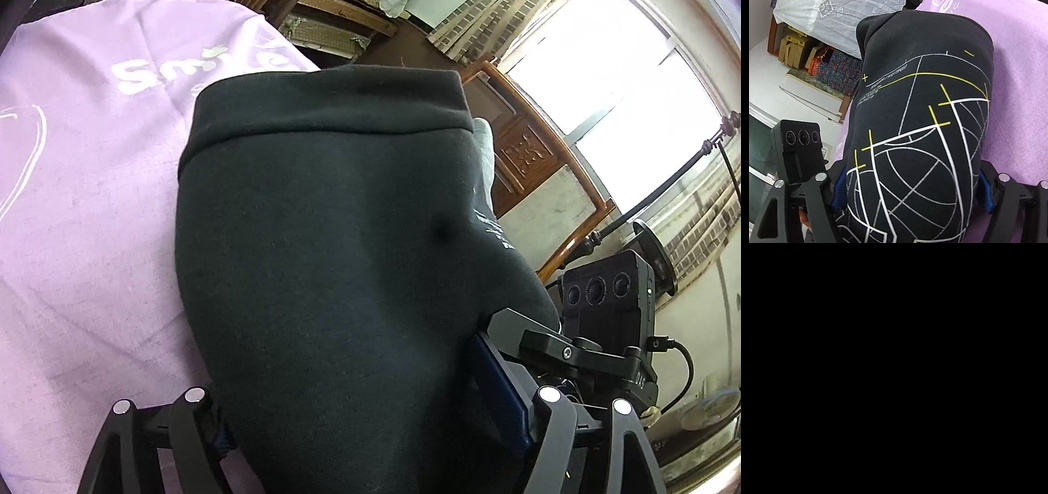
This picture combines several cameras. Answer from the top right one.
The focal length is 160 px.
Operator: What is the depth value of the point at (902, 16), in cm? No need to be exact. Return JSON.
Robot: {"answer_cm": 10}
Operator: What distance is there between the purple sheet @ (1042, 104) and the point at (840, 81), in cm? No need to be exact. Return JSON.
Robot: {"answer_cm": 186}
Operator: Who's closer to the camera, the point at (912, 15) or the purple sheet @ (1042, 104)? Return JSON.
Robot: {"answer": "purple sheet @ (1042, 104)"}
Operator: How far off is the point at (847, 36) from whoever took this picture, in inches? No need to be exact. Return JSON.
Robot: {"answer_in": 44}
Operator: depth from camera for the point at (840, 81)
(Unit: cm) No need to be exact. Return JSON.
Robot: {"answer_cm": 170}
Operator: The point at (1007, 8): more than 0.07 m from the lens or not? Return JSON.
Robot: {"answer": true}
